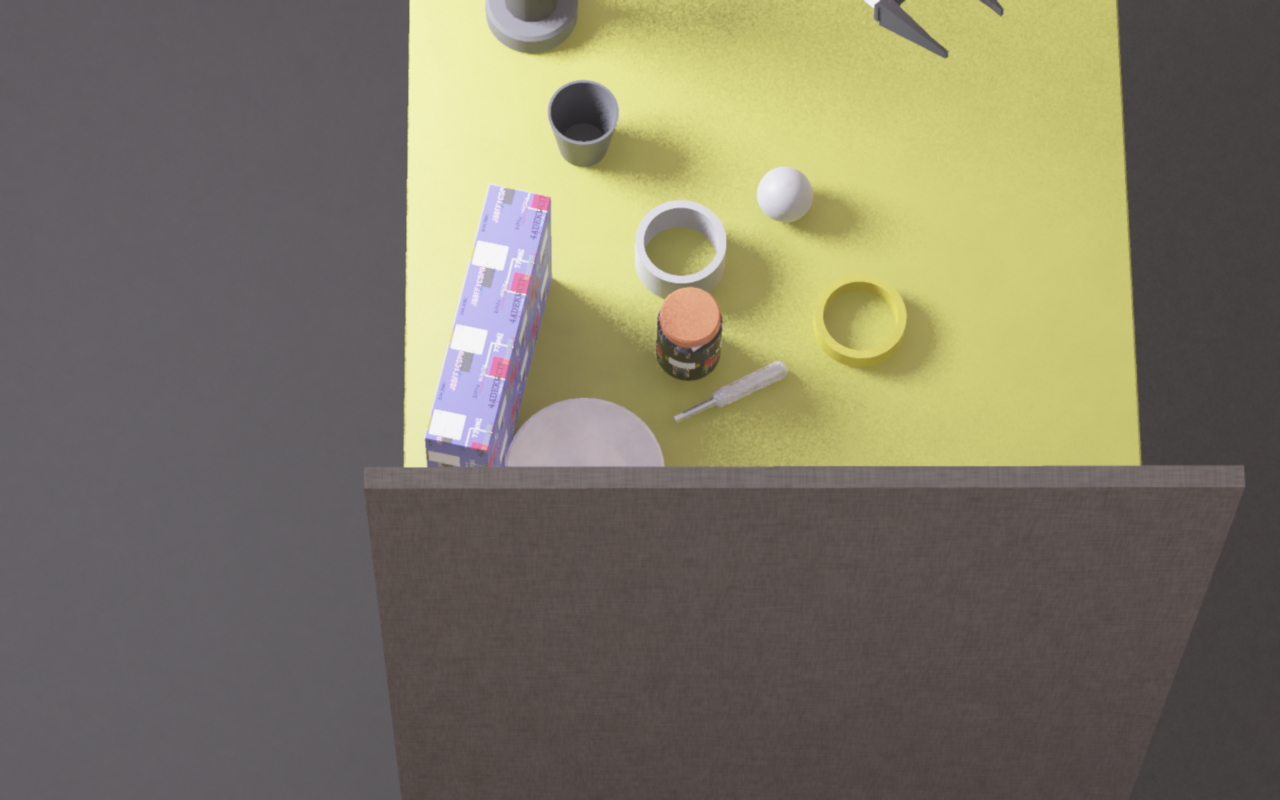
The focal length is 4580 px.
Measured from the camera, is the ball at pixel 785,194 farther than the point at 1197,217? Return a boolean.
Answer:
False
Estimate the camera's range to the jar at pixel 689,334. Give it in meters.
Answer:
4.53m.
Distance of the cup at pixel 583,121 from the lens in meters?
Answer:
4.71m.
Distance between the cup at pixel 583,121 and the jar at pixel 689,334 please
Give it in meters.
Answer:
0.31m.
